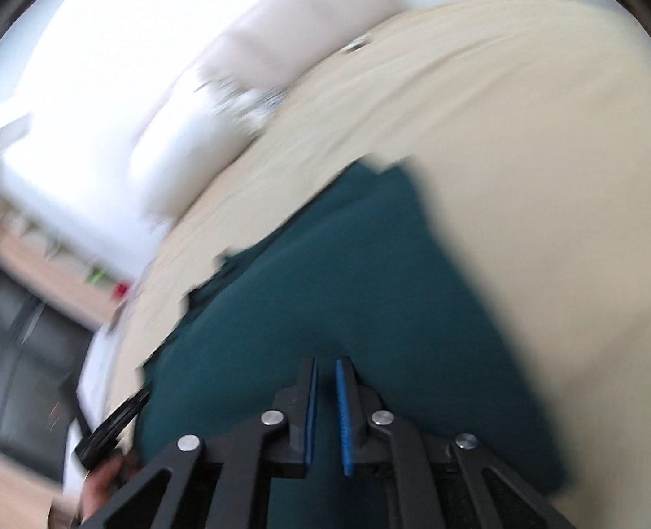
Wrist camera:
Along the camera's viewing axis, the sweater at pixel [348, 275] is 16.6 cm out.
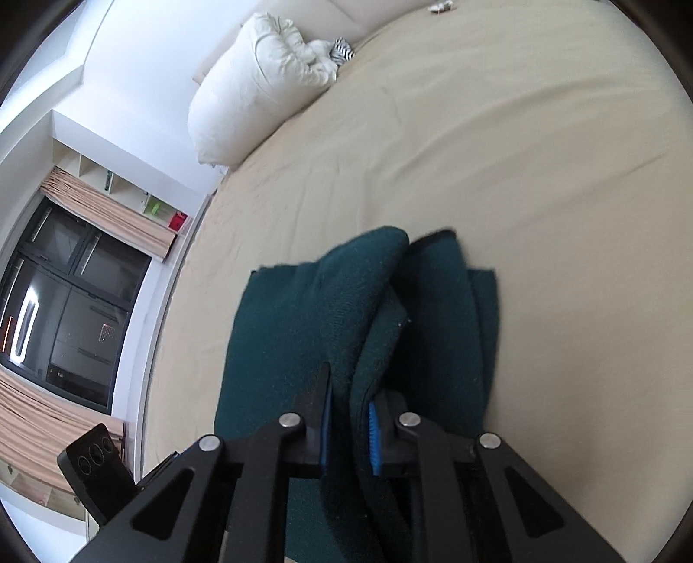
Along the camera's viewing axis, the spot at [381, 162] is 29.3 cm out.
